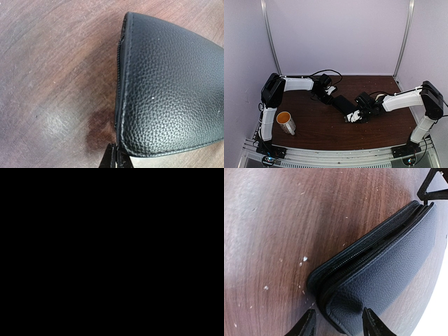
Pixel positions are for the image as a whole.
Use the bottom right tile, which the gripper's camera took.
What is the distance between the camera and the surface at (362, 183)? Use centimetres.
11.1 cm.
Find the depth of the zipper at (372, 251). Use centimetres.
11.1 cm.
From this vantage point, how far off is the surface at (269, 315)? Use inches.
3.6 in.
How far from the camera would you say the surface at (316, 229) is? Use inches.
3.9 in.
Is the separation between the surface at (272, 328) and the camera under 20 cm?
Yes.
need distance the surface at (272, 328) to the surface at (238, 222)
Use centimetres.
10.8 cm.
